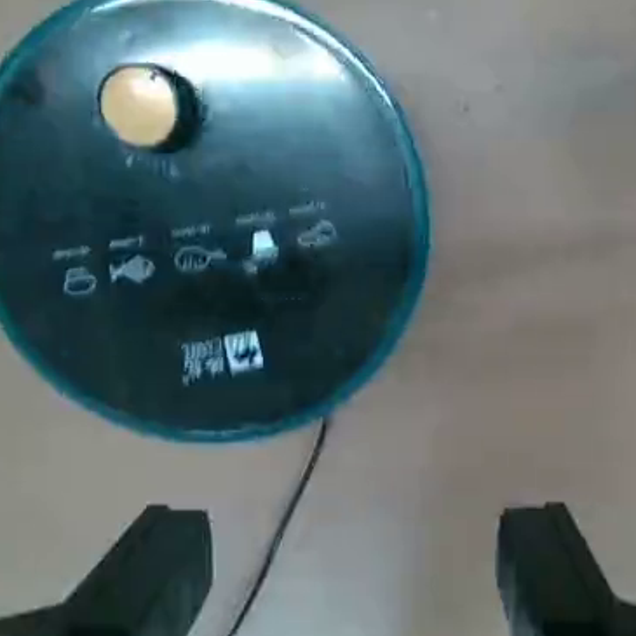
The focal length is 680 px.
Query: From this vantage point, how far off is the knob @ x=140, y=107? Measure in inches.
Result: 11 in.
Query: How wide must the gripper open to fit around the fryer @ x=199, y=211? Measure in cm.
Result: 21 cm.
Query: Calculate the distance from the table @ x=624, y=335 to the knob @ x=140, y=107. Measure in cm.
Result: 44 cm.
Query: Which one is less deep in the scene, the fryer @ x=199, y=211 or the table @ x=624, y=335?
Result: The fryer.
